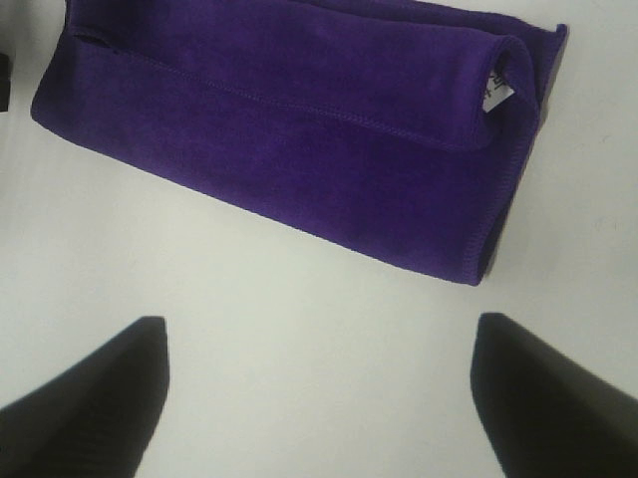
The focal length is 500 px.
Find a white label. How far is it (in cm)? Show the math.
Pixel: (496, 89)
Edges: (482, 102), (503, 81)
Size in pixels = √((503 - 482)² + (102 - 81)²) = 30 px
Real size ≈ 1.4 cm
Depth = focal length × real size / size in pixels = 500 × 1.4 / 30 = 23.3 cm
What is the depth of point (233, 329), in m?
0.347
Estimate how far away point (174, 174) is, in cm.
34.0
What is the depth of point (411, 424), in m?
0.301
